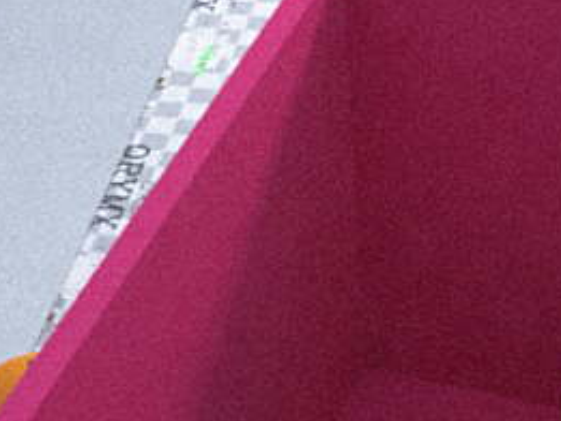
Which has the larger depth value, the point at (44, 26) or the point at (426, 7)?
the point at (44, 26)
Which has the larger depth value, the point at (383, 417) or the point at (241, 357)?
the point at (383, 417)
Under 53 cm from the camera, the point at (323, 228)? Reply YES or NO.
NO
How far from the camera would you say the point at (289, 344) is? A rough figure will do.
about 94 cm
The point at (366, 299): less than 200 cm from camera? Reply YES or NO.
YES
